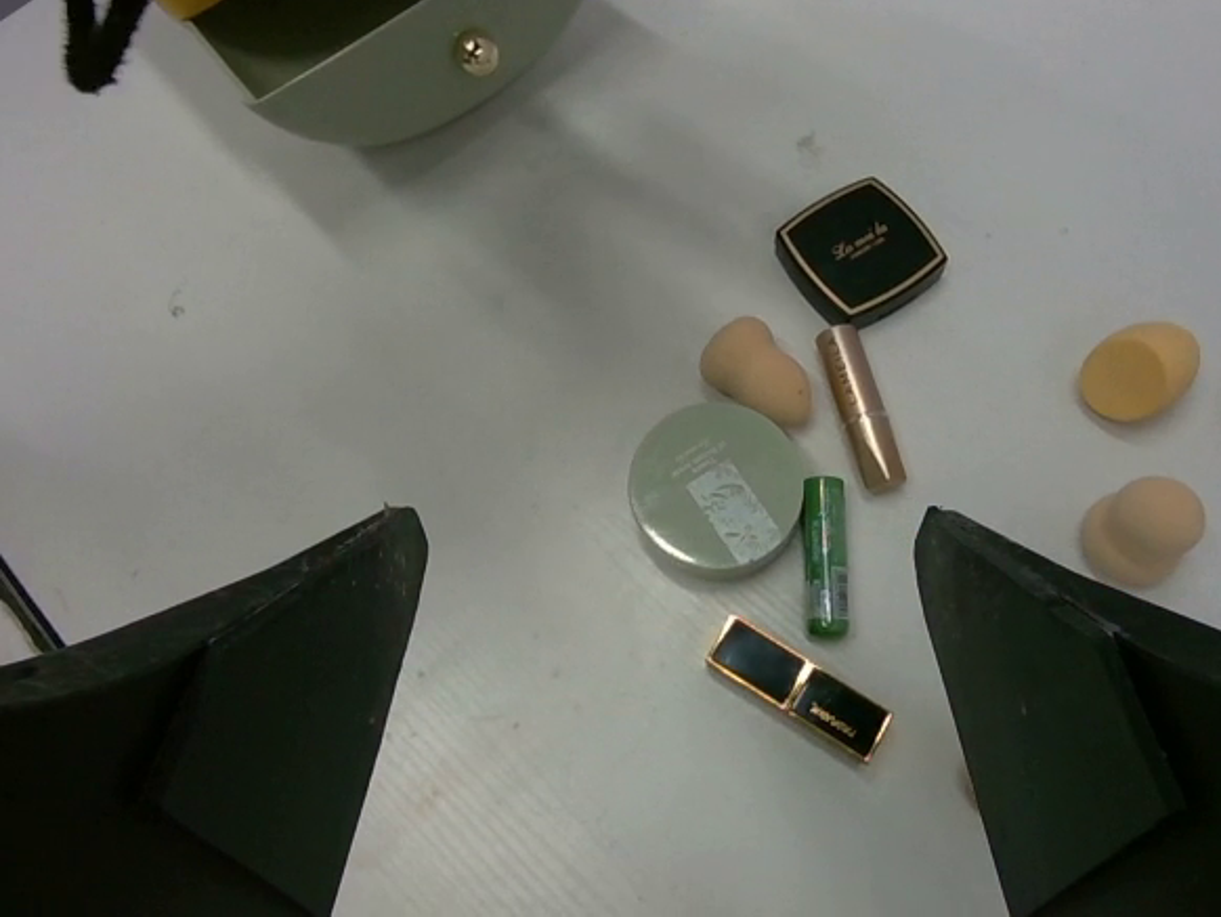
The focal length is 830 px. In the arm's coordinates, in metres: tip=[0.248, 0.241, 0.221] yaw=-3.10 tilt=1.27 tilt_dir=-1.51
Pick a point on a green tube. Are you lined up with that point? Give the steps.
Green tube: at (823, 555)
Where the gripper would land if lowered vertically: (704, 661)
Gap right in the image ≈ 0.051 m
Gap up in the image ≈ 0.043 m
Image right, in the arm's axes = (cos(yaw), sin(yaw)) = (cos(-3.10), sin(-3.10)) = (-0.999, -0.042)
Image up, in the arm's axes = (-sin(yaw), cos(yaw)) = (0.042, -0.999)
Move = gap right * image right + gap up * image up = 0.051 * (-0.999, -0.042) + 0.043 * (0.042, -0.999) = (-0.049, -0.045) m
Goal = tip + move = (0.248, 0.241) + (-0.049, -0.045) = (0.199, 0.196) m
Length of the move = sqrt((-0.049)^2 + (-0.045)^2) = 0.067 m
Lined up (within 0.02 m)? 0.067 >= 0.02, so no
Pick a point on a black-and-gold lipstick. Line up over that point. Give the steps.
Black-and-gold lipstick: at (798, 689)
Where the gripper would land if lowered vertically: (704, 661)
Gap right in the image ≈ 0.037 m
Gap up in the image ≈ -0.012 m
Image right, in the arm's axes = (cos(yaw), sin(yaw)) = (cos(-3.10), sin(-3.10)) = (-0.999, -0.042)
Image up, in the arm's axes = (-sin(yaw), cos(yaw)) = (0.042, -0.999)
Move = gap right * image right + gap up * image up = 0.037 * (-0.999, -0.042) + (-0.012) * (0.042, -0.999) = (-0.037, 0.010) m
Goal = tip + move = (0.248, 0.241) + (-0.037, 0.010) = (0.211, 0.251) m
Length of the move = sqrt((-0.037)^2 + 0.010^2) = 0.038 m
Lined up already (within 0.02 m)? 0.038 >= 0.02, so no
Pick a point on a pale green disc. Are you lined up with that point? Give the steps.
Pale green disc: at (718, 487)
Where the gripper would land if lowered vertically: (704, 661)
Gap right in the image ≈ 0.007 m
Gap up in the image ≈ 0.071 m
Image right, in the arm's axes = (cos(yaw), sin(yaw)) = (cos(-3.10), sin(-3.10)) = (-0.999, -0.042)
Image up, in the arm's axes = (-sin(yaw), cos(yaw)) = (0.042, -0.999)
Move = gap right * image right + gap up * image up = 0.007 * (-0.999, -0.042) + 0.071 * (0.042, -0.999) = (-0.004, -0.071) m
Goal = tip + move = (0.248, 0.241) + (-0.004, -0.071) = (0.244, 0.170) m
Length of the move = sqrt((-0.004)^2 + (-0.071)^2) = 0.071 m
Lined up (within 0.02 m)? 0.071 >= 0.02, so no
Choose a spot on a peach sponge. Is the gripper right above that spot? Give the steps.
Peach sponge: at (756, 374)
Where the gripper would land if lowered vertically: (704, 661)
Gap right in the image ≈ 0.025 m
Gap up in the image ≈ 0.122 m
Image right, in the arm's axes = (cos(yaw), sin(yaw)) = (cos(-3.10), sin(-3.10)) = (-0.999, -0.042)
Image up, in the arm's axes = (-sin(yaw), cos(yaw)) = (0.042, -0.999)
Move = gap right * image right + gap up * image up = 0.025 * (-0.999, -0.042) + 0.122 * (0.042, -0.999) = (-0.020, -0.123) m
Goal = tip + move = (0.248, 0.241) + (-0.020, -0.123) = (0.228, 0.118) m
Length of the move = sqrt((-0.020)^2 + (-0.123)^2) = 0.125 m
Lined up (within 0.02 m)? 0.125 >= 0.02, so no
